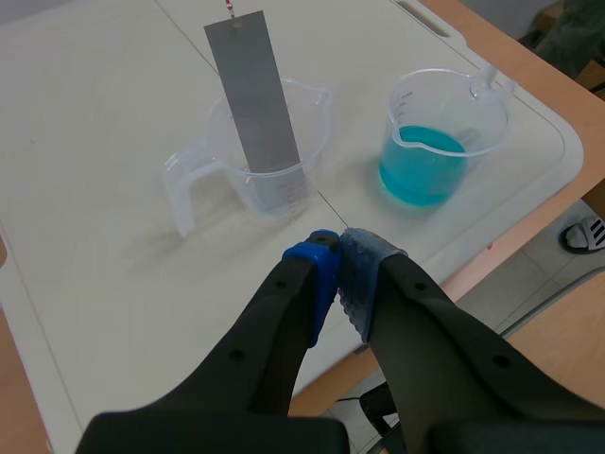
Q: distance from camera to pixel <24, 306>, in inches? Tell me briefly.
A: 11.6 in or so.
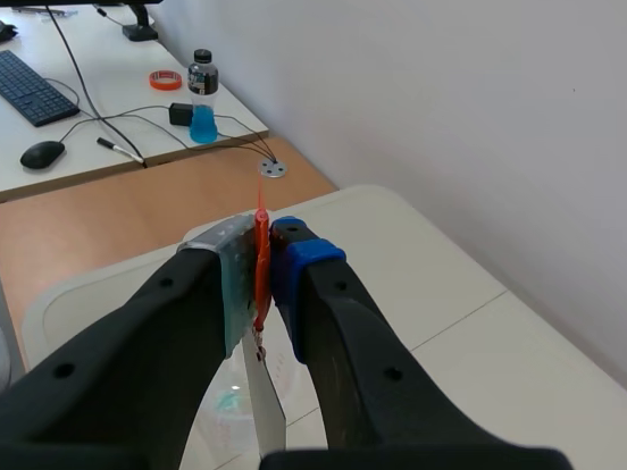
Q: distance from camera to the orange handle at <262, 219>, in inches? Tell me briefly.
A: 4.8 in or so.
